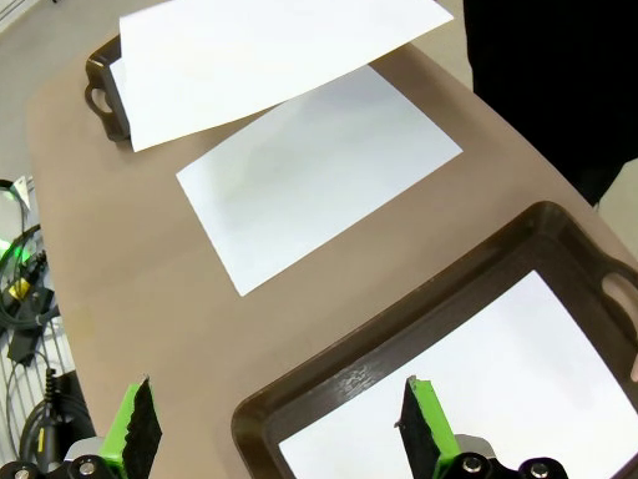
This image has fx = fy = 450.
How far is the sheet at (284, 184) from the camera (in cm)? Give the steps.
Actual span ≈ 29.3 cm
Endpoints: (208, 234), (410, 103)
Span in pixels = sqrt((410 - 208)^2 + (234 - 103)^2) = 241 px
Distance from the camera = focal length * actual span / span in pixels = 450 * 29.3 / 241 = 54.7 cm
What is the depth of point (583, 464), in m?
0.303
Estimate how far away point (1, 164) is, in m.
2.355
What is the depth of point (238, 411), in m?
0.400
